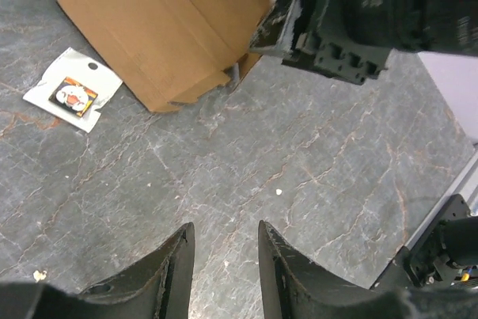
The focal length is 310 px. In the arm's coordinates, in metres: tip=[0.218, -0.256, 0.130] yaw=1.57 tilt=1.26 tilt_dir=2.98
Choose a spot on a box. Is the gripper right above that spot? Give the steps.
Box: at (169, 47)
Going straight down, the gripper lands at: (159, 262)
Error right in the picture ≈ -0.008 m (as if seen from straight overhead; perspective puts the point's pixel right of the landing spot)
Error up in the picture ≈ 0.212 m
Picture right, in the arm's axes = (cos(yaw), sin(yaw)) = (cos(1.57), sin(1.57)) = (0.001, 1.000)
Picture up, in the arm's axes = (-sin(yaw), cos(yaw)) = (-1.000, 0.001)
Move = error right × picture right + error up × picture up = -0.008 × (0.001, 1.000) + 0.212 × (-1.000, 0.001) = (-0.212, -0.008) m
New position = tip + move = (0.218, -0.256) + (-0.212, -0.008) = (0.006, -0.264) m
Length of the move = √((-0.212)² + (-0.008)²) = 0.212 m
Lined up (within 0.02 m)? 0.212 ≥ 0.02, so no
